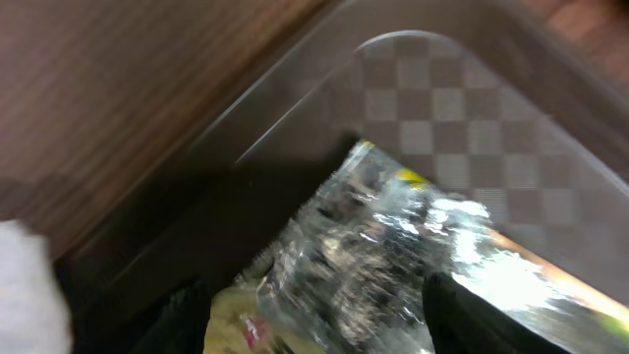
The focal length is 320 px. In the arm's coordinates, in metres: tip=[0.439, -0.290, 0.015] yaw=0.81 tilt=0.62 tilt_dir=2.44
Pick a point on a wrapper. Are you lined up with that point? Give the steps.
Wrapper: at (373, 245)
Going straight down, the gripper lands at: (314, 285)
Offset right in the image ≈ 0.019 m
Offset up in the image ≈ 0.013 m
Image right, in the arm's axes = (cos(yaw), sin(yaw)) = (cos(0.81), sin(0.81)) = (0.689, 0.724)
Image up, in the arm's axes = (-sin(yaw), cos(yaw)) = (-0.724, 0.689)
Move = offset right × image right + offset up × image up = 0.019 × (0.689, 0.724) + 0.013 × (-0.724, 0.689) = (0.004, 0.023) m
Target = tip + move = (0.439, -0.290) + (0.004, 0.023) = (0.443, -0.267) m
Distance to move = √(0.004² + 0.023²) = 0.023 m
Lined up (within 0.02 m)? 0.023 ≥ 0.02, so no
